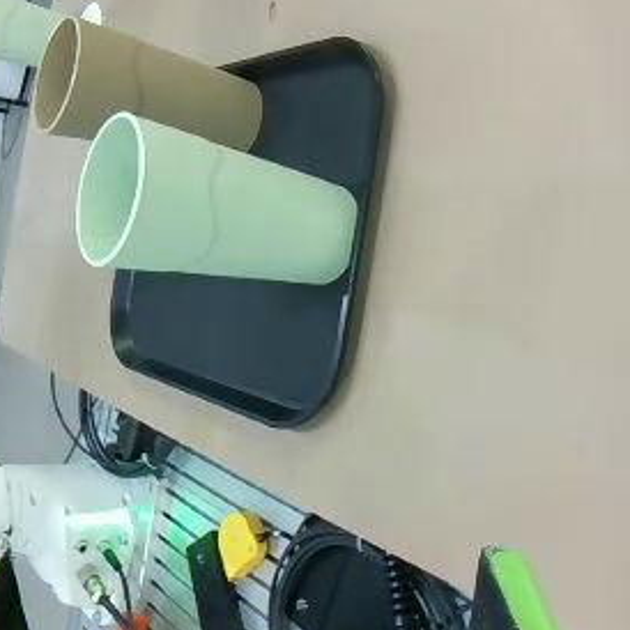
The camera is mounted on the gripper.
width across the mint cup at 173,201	0.073 meters
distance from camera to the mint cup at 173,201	0.430 meters
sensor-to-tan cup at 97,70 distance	0.532 meters
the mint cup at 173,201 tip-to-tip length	0.172 meters
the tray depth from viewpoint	0.600 meters
